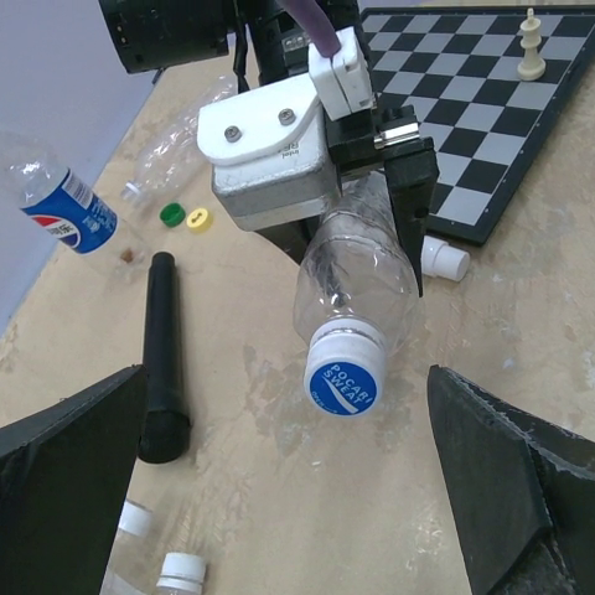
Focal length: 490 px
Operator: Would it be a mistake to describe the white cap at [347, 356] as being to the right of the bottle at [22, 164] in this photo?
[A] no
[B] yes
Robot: A
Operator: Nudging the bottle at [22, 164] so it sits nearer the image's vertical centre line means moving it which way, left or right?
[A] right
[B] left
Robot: A
